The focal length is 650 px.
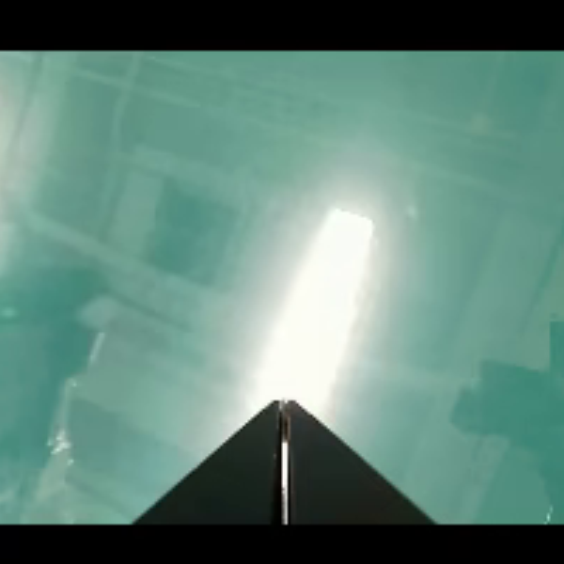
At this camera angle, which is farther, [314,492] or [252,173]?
[252,173]

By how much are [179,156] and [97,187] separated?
6.2cm

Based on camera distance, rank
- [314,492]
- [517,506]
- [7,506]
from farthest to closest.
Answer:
1. [7,506]
2. [517,506]
3. [314,492]

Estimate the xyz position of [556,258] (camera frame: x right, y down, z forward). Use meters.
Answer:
(0.128, -0.011, 0.310)

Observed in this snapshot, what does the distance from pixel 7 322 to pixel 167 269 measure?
0.13 meters

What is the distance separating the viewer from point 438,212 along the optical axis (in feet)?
1.09

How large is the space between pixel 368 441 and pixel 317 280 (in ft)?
0.29

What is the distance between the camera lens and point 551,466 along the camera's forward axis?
304 millimetres

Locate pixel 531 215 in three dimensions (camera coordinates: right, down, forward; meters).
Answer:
(0.118, -0.031, 0.316)

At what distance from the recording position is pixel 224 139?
38.4 cm

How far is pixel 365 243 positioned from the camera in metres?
0.35

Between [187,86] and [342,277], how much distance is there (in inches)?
6.05

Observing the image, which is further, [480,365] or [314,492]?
[480,365]

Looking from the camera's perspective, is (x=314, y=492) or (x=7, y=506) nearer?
(x=314, y=492)

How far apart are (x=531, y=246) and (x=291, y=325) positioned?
12.7 cm

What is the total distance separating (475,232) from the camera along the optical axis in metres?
0.33

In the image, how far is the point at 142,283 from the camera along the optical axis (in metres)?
0.40

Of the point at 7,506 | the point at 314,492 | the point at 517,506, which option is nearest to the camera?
the point at 314,492

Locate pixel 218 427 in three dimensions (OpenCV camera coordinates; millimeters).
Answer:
(-37, 84, 370)

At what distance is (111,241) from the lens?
16.04 inches

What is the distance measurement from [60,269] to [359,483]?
0.35m

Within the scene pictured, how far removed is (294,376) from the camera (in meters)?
0.35

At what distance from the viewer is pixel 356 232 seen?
0.35 metres
